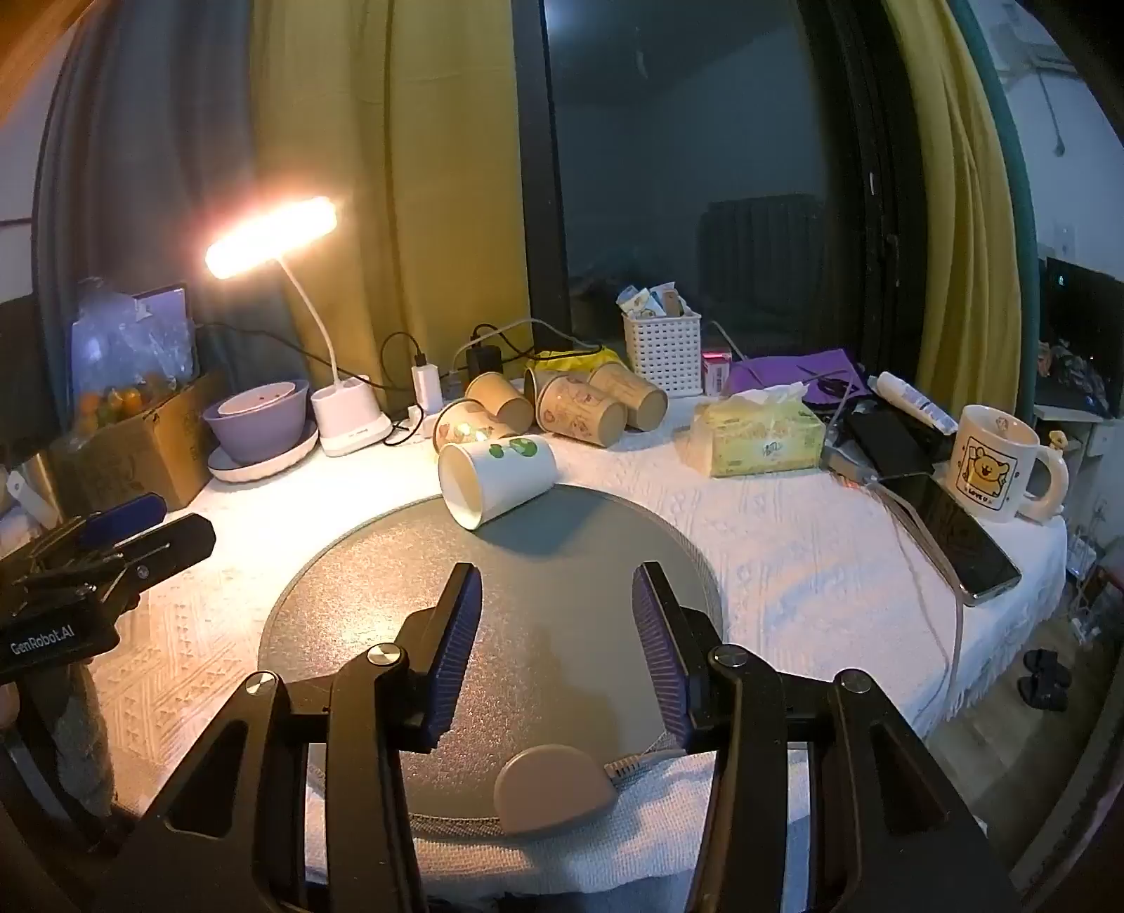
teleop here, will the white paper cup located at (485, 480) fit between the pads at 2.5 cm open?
No

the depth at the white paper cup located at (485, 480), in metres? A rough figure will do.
~0.32 m

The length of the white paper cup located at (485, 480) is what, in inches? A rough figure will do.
~4 in

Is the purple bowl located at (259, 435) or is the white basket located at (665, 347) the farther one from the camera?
The white basket

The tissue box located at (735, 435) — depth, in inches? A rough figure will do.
~14 in

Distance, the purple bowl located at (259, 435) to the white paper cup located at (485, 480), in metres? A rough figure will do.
~0.35 m

